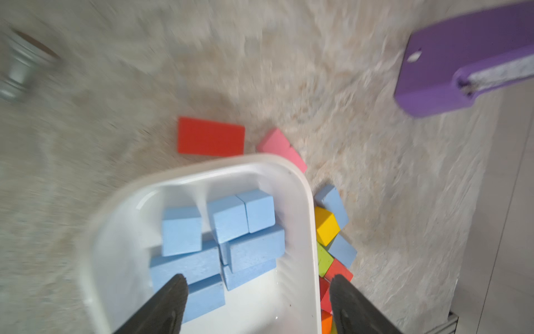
the white bin @ x=273, y=304 relative to gripper (cm; positive means right and down and forward)	(1.8, 15.8, 8.2)
the blue brick @ x=327, y=197 left/right of gripper	right
gripper approach distance the small blue block @ x=227, y=212 (cm)	6.9
